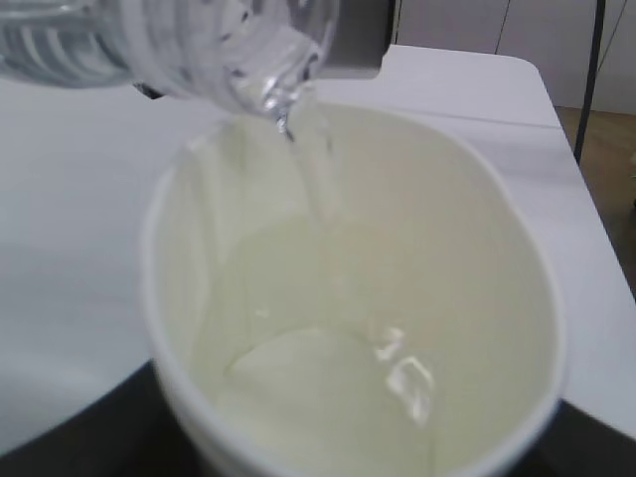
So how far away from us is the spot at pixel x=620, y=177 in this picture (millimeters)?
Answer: Roughly 1551 millimeters from the viewpoint.
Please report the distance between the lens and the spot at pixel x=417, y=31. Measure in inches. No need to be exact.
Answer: The spot at pixel x=417, y=31 sits about 71 inches away.
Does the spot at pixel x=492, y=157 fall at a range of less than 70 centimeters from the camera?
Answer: yes
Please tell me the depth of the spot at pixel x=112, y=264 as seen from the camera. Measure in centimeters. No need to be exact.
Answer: Looks like 25 centimeters.
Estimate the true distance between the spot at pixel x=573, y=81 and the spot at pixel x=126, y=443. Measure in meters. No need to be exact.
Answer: My estimate is 2.03 meters.
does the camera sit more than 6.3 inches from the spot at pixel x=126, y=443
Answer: no
